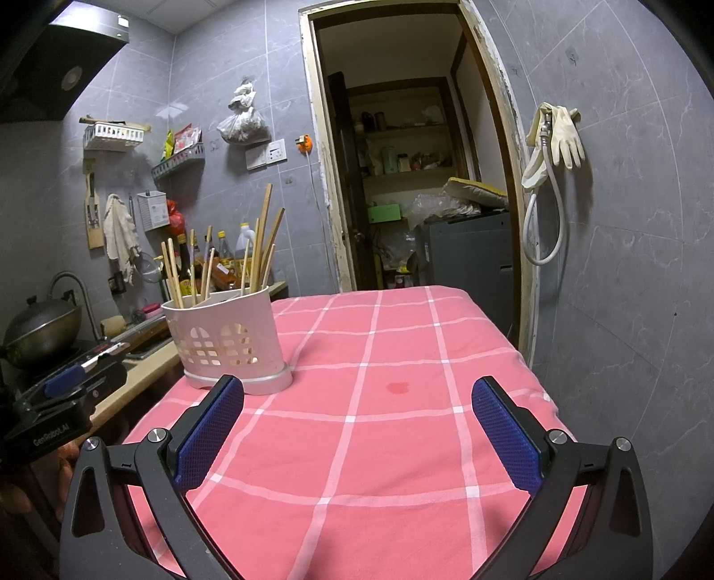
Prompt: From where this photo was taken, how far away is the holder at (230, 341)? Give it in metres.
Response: 0.306 m

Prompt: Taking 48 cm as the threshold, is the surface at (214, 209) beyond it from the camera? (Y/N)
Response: Y

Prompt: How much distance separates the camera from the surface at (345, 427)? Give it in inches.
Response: 9.7 in

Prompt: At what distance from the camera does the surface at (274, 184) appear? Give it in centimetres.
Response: 93.9 cm

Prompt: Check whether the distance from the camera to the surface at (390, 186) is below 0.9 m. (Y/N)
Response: N

